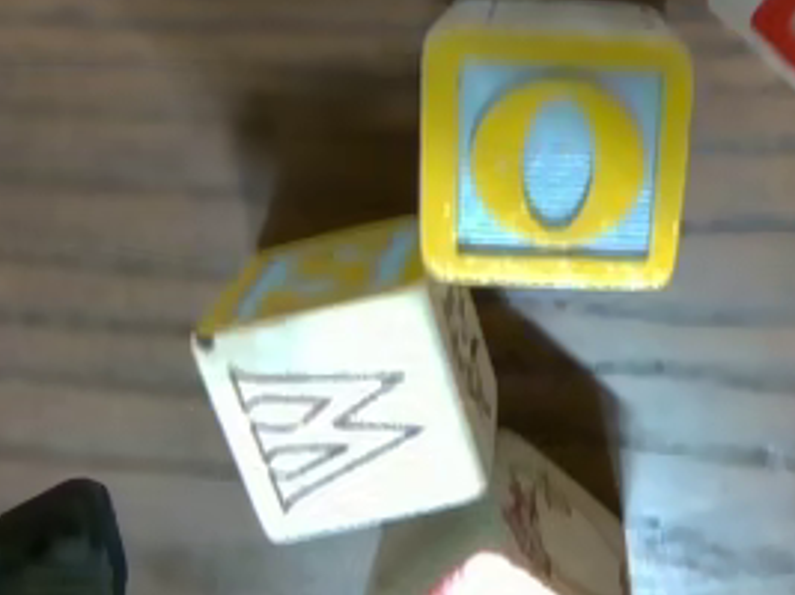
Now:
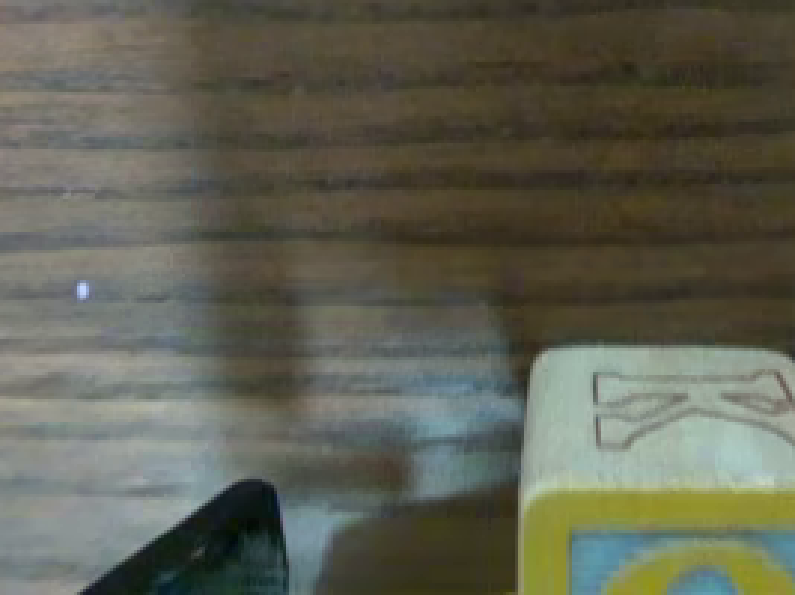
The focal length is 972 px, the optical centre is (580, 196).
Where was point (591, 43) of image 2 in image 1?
out of view
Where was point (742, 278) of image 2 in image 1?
out of view
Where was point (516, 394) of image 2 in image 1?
hidden
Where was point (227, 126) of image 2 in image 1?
out of view
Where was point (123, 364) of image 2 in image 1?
[121, 3]
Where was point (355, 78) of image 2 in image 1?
out of view
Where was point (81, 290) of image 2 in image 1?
out of view
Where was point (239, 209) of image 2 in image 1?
out of view
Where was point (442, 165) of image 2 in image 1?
out of view
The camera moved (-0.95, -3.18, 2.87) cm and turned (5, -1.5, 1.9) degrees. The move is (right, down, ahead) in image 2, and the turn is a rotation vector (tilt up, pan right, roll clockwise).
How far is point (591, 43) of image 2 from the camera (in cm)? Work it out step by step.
Match in image 1: out of view, so can't triangulate
Depth ≈ 10.1 cm
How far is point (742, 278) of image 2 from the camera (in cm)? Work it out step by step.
Match in image 1: out of view, so can't triangulate
Depth ≈ 10.7 cm
